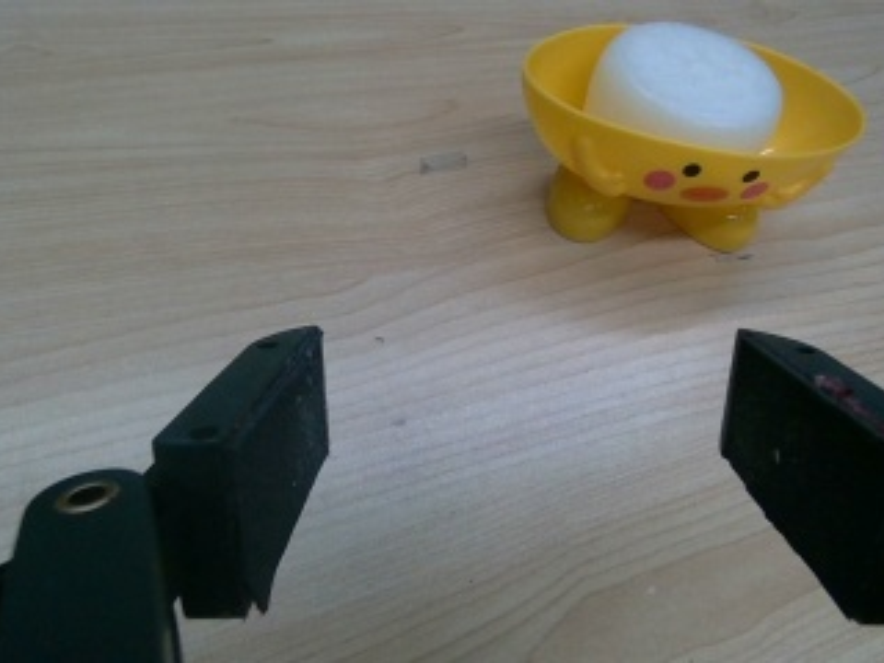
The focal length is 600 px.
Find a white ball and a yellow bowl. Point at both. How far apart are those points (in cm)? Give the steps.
White ball: pixel (683, 87), depth ≈ 19.6 cm
Yellow bowl: pixel (622, 164), depth ≈ 19.9 cm
Difference across the image ≈ 3.2 cm
Depth difference = 19.9 − 19.6 = 0.3 cm
Straight-line distance = √(difference across the image² + depth difference²) = √(3.2² + 0.3²) = 3.2 cm
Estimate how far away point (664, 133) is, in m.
0.195
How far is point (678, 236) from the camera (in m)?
0.249
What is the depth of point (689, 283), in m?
0.235
